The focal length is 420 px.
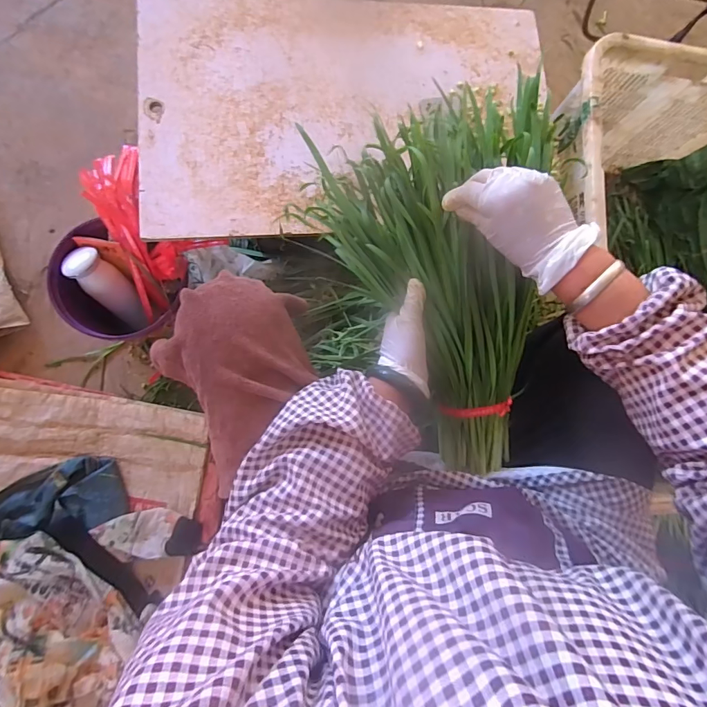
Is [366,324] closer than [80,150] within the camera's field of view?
Yes

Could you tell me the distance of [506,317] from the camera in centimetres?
45.5

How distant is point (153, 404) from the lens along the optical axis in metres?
0.864

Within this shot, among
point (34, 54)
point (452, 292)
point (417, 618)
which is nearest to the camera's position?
point (417, 618)

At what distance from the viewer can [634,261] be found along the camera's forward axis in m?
0.909

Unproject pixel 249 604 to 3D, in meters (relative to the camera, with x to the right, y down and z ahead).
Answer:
(-0.069, 0.166, 0.303)

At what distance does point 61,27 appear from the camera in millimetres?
949

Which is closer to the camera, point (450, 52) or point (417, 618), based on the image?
point (417, 618)

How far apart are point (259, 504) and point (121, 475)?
59.5cm

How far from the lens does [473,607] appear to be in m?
0.251

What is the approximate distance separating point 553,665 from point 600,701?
2.2 cm

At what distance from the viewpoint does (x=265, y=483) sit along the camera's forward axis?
40.0cm

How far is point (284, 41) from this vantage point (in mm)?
656

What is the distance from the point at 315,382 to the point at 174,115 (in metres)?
0.489

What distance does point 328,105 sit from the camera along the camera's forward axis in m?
0.651

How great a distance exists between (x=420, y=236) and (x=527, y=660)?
358 millimetres

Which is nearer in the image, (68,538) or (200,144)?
(200,144)

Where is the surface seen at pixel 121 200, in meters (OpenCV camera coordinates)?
(-0.391, -0.264, 0.702)

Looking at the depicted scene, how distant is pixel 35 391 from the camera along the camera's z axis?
0.836m

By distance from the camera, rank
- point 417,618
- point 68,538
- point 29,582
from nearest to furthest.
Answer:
point 417,618, point 29,582, point 68,538

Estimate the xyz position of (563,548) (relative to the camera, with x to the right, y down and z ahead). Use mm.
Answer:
(191, 173, 392)

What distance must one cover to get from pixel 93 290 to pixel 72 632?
1.867ft

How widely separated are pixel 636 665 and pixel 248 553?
25.9cm
